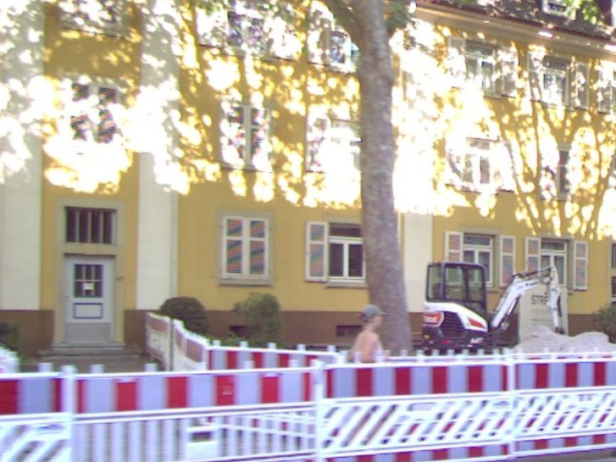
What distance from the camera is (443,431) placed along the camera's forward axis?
30.8ft

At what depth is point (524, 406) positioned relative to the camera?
393 inches

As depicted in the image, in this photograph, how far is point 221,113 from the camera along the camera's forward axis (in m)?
22.7

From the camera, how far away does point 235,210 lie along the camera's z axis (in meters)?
22.7

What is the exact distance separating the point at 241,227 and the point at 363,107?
11.3 m

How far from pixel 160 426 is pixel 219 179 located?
52.8 ft

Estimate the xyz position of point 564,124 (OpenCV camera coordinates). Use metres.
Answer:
(8.54, -3.43, 27.18)

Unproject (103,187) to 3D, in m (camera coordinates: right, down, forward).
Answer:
(-4.86, -0.97, 21.38)

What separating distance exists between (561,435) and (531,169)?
19209 mm

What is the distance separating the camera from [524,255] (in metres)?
26.2

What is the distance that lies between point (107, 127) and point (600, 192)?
16098 millimetres

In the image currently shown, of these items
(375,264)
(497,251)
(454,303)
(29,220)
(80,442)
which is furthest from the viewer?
(497,251)

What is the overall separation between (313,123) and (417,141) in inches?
132

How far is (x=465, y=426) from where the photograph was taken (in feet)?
31.2

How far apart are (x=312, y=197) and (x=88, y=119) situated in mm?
6051

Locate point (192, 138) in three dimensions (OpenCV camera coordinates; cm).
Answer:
(-289, -227, 2249)

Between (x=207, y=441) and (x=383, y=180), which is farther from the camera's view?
(x=383, y=180)

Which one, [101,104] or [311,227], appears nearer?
[101,104]

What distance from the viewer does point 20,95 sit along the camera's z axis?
20.8 metres

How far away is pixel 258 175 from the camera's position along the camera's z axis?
2306cm

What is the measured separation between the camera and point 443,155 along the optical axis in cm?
2522

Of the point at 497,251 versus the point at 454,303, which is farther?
the point at 497,251

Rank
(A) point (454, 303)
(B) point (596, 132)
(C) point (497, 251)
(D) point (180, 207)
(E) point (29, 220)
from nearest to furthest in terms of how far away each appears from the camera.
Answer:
(A) point (454, 303)
(E) point (29, 220)
(D) point (180, 207)
(C) point (497, 251)
(B) point (596, 132)
